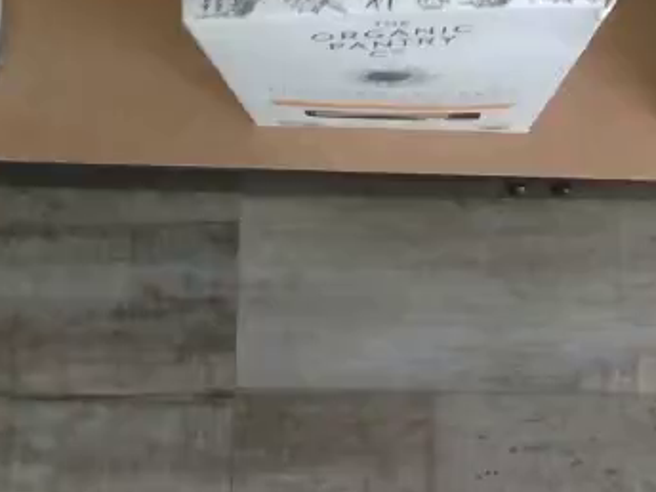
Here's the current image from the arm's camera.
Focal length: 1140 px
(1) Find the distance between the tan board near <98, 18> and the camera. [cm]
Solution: 51.0 cm
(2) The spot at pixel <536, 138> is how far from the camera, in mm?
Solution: 499 mm
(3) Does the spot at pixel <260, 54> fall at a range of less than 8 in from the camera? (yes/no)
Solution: No
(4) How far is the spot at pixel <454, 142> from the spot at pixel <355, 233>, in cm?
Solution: 9.2 cm
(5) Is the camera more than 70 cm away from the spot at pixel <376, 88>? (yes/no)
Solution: No
